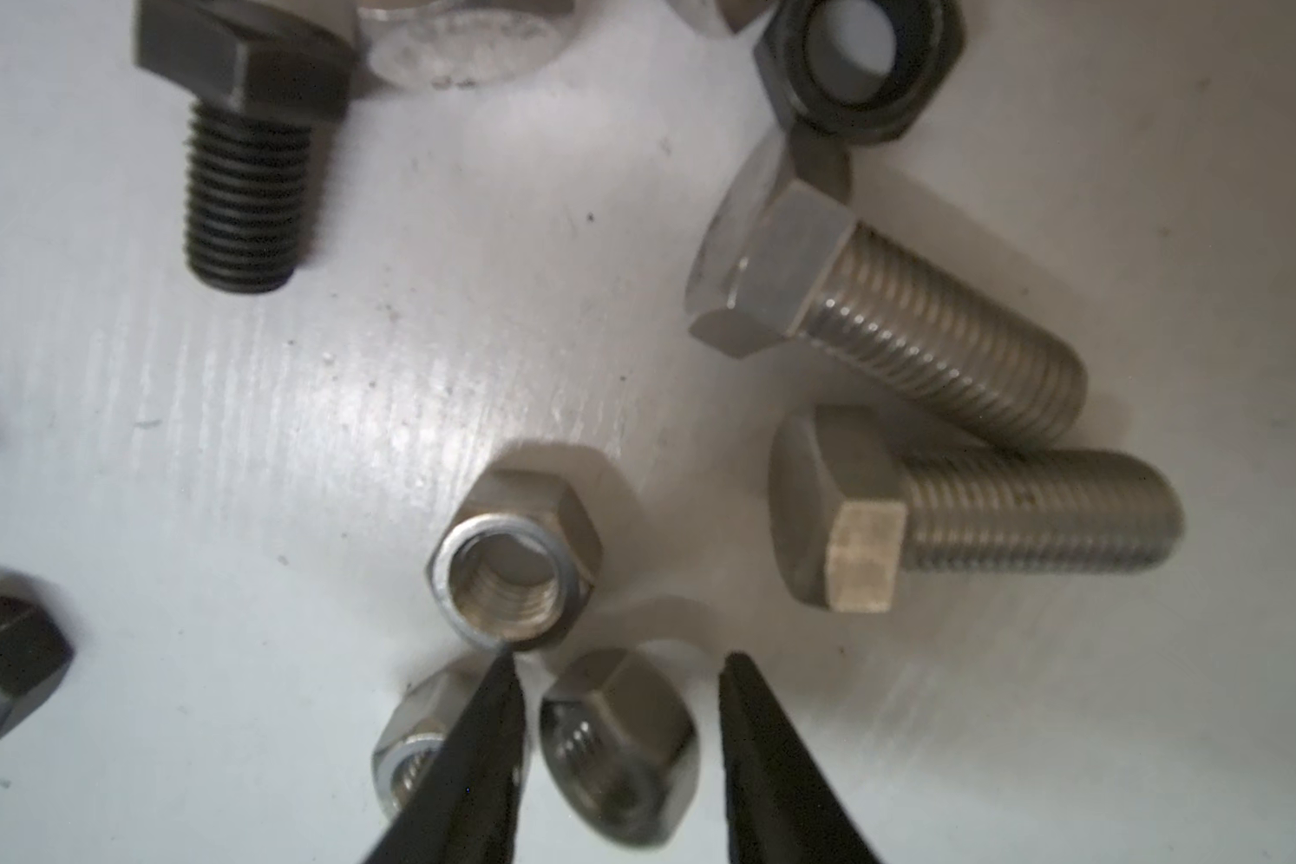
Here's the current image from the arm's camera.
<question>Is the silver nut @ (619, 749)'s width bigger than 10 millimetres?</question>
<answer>Yes.</answer>
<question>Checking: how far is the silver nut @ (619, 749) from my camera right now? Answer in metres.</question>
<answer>0.091 metres.</answer>
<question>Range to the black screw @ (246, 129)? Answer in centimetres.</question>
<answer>7.3 centimetres.</answer>
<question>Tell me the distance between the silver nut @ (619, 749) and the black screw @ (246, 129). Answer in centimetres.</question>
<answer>9.8 centimetres.</answer>
